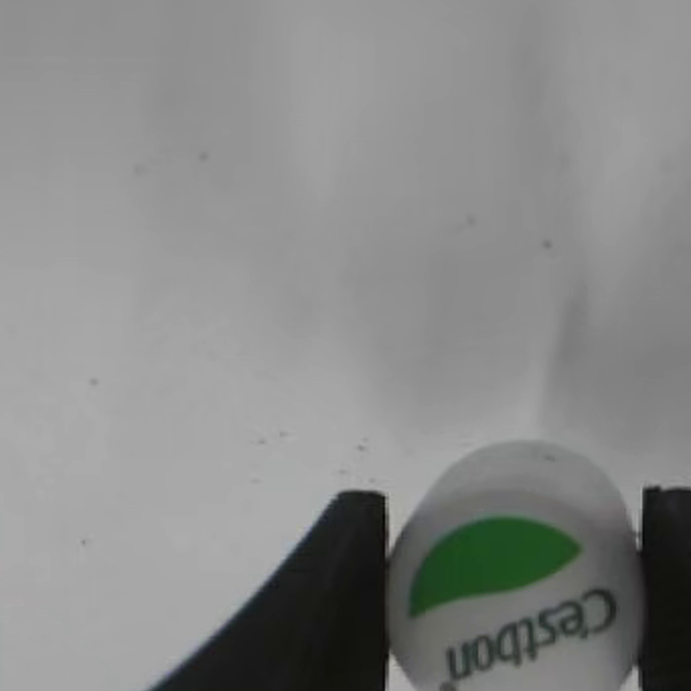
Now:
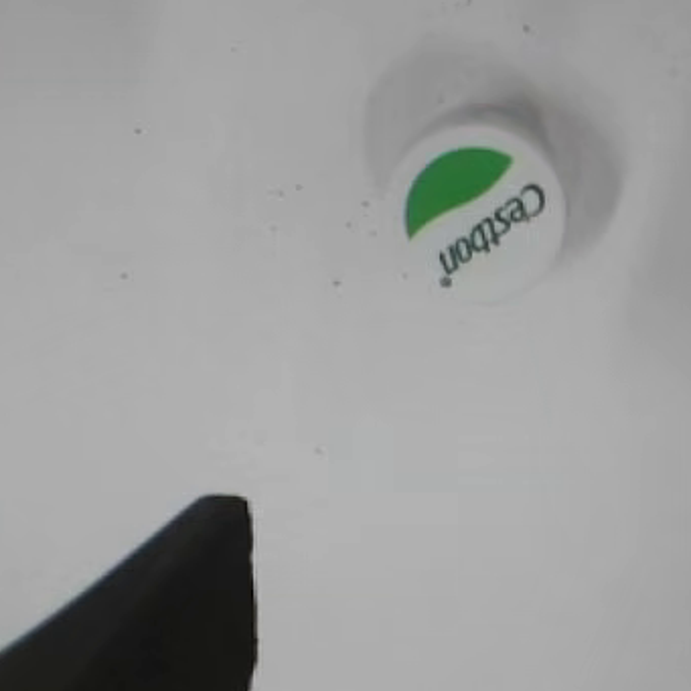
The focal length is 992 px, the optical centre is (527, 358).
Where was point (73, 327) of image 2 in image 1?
[3, 598]
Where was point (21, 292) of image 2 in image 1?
out of view
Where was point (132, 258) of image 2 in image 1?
[67, 517]
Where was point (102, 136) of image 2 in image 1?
[22, 380]
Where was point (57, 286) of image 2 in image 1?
out of view
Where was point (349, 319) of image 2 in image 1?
hidden
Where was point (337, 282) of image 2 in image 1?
hidden
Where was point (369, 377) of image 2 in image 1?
hidden
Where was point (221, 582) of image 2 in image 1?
on the gripper
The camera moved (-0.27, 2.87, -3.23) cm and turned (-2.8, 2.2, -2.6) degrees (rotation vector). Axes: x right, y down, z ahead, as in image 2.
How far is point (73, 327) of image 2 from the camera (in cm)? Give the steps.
Match in image 1: (3, 598)
Lens distortion: small
Without the rotation = (3, 598) rotated by (2.8, -2.2, 2.6) degrees = (-51, 527)
Parallax in y = 527 - 327 = 200 px
Pixels from centre = 527 - 358 = 169 px
Depth = (focal length * move down - pixels from centre * move ahead) / parallax = (992 * 2.87 - 169 * (-3.23)) / 200 = (2847.04 - (-545.87)) / 200 = 3392.91 / 200 = 17.0 cm
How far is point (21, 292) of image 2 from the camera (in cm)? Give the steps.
Match in image 1: out of view, so can't triangulate
Depth by eye ≈ 17.0 cm
